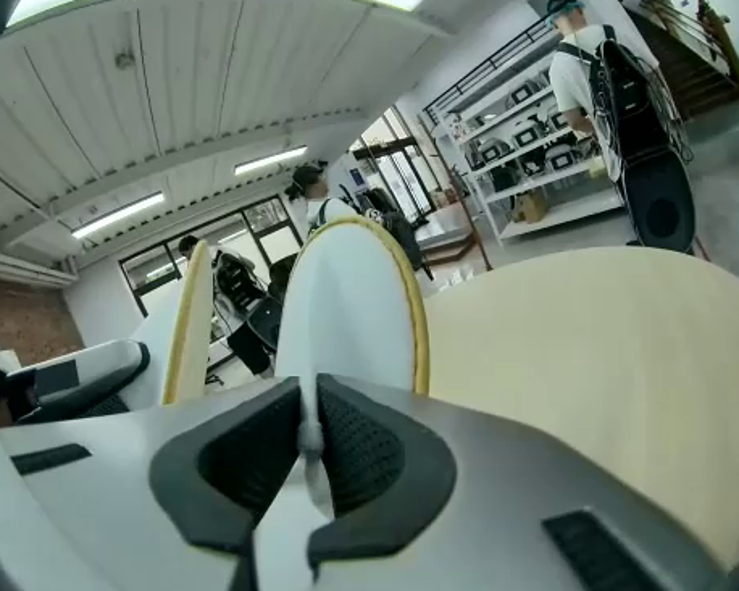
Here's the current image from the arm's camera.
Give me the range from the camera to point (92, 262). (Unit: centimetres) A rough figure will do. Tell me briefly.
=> The depth of point (92, 262) is 251 cm.
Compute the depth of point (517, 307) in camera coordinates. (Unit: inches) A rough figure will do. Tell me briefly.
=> Measured from the camera, point (517, 307) is 25 in away.
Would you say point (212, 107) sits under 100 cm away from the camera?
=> no
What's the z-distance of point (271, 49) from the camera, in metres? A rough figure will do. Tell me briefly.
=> From the lens, point (271, 49) is about 1.40 m away.
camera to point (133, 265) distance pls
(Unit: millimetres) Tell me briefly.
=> Point (133, 265) sits 3060 mm from the camera.
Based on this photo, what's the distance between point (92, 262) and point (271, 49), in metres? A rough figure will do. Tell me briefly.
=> In the real scene, point (92, 262) and point (271, 49) are separated by 4.48 m, point to point.
